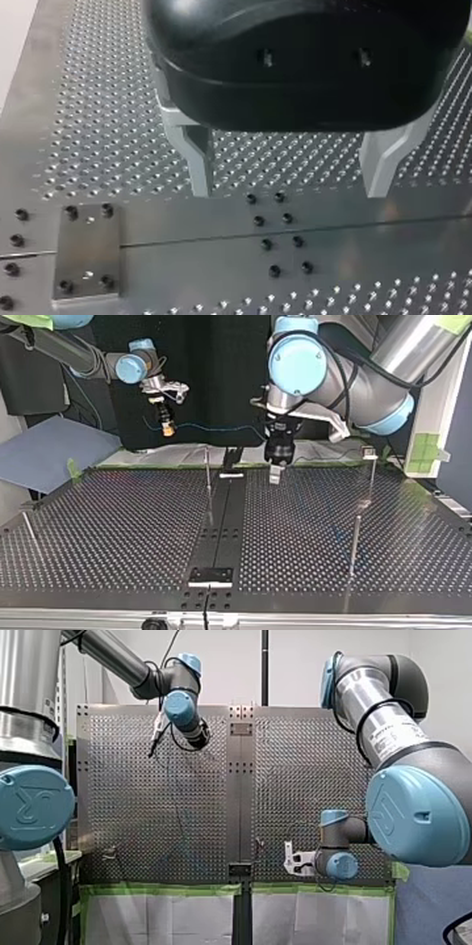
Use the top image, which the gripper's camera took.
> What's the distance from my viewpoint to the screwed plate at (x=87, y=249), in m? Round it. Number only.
0.37
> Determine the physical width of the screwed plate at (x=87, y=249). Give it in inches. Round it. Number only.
2
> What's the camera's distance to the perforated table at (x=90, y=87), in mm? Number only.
568
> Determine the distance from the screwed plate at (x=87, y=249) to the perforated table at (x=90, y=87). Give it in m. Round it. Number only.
0.27
